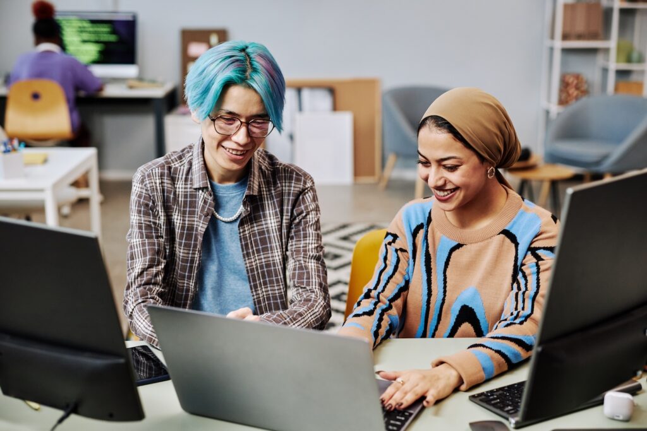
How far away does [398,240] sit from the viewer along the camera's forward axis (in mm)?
1696

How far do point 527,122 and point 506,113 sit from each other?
4.61 m

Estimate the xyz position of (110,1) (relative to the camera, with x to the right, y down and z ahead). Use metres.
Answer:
(-1.64, -1.65, 5.75)

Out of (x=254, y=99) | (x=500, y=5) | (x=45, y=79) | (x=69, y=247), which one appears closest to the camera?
(x=69, y=247)

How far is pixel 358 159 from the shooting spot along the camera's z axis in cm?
597

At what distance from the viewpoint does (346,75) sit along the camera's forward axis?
5926 millimetres

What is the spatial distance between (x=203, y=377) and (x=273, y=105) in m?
0.70

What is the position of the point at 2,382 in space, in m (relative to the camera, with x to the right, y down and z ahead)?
(-0.50, 0.26, 1.16)

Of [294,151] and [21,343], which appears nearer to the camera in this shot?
[21,343]

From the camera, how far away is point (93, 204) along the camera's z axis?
3822mm

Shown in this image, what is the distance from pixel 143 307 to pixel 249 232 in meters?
0.33

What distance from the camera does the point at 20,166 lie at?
3100 mm

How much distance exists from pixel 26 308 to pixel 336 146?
4.88 m

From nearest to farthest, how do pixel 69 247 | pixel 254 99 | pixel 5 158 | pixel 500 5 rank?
pixel 69 247, pixel 254 99, pixel 5 158, pixel 500 5

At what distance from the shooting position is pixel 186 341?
1107mm

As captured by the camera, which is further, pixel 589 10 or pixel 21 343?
pixel 589 10

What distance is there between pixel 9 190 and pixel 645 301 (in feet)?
8.51

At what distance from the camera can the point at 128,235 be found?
1.75m

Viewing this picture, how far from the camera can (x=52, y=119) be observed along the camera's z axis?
4.89 m

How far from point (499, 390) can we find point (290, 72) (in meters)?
4.86

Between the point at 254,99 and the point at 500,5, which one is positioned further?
the point at 500,5

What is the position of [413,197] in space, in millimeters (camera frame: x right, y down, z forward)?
(659, -134, 5477)

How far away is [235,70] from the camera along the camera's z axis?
1.60 meters
